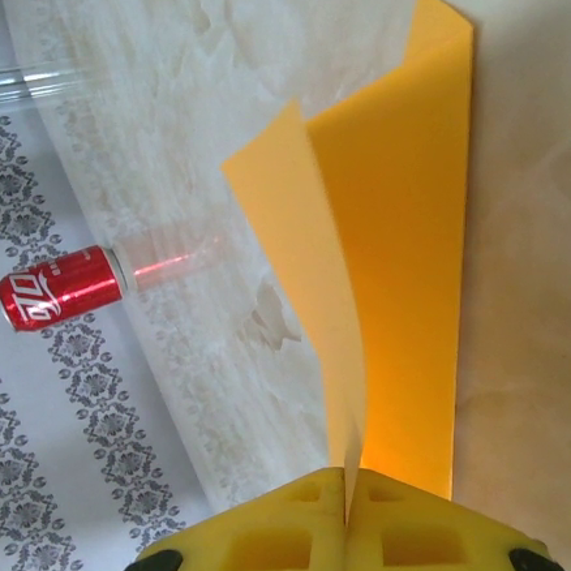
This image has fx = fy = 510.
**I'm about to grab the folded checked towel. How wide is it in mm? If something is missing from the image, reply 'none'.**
none

**Looking at the picture, what's the actual width of the can in mm? If something is missing from the image, reply 'none'.**
~63 mm

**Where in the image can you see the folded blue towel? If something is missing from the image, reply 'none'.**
none

